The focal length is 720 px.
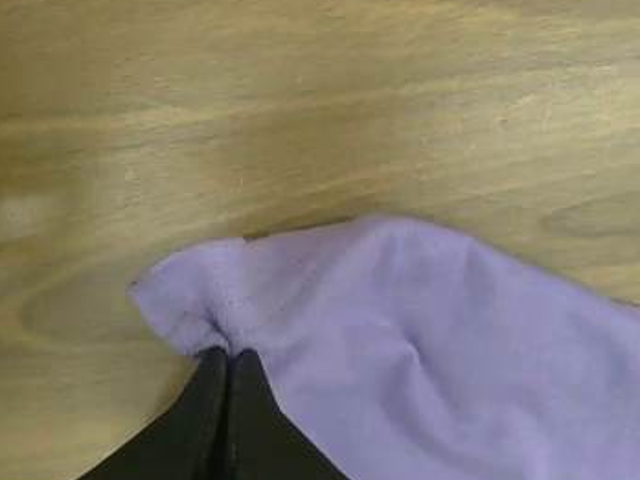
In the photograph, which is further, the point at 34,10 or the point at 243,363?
the point at 34,10

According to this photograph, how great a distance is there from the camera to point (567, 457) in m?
0.214

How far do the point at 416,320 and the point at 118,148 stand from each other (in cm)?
9.7

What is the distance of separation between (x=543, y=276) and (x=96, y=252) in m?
0.127

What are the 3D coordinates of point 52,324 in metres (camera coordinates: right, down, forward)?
(-0.078, 0.025, 0.203)

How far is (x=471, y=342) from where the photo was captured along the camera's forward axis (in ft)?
0.681

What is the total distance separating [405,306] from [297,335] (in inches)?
1.25

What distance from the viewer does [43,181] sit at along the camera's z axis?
19.9 centimetres

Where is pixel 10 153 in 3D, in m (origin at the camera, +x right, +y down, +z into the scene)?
(-0.088, -0.024, 0.198)

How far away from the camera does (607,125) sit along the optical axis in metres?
0.211

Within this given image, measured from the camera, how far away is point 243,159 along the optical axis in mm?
203

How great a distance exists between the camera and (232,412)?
105mm

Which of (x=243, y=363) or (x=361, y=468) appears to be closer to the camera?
(x=243, y=363)

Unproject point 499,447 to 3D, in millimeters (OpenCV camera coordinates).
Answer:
(52, 61, 212)

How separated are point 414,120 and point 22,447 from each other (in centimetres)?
14.9

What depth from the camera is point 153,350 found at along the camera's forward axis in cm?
20.6

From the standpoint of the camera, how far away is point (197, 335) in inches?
7.80

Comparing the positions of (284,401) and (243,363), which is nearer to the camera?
(243,363)

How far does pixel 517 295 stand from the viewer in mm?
207

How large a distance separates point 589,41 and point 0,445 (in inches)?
8.11

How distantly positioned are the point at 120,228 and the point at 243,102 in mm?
50
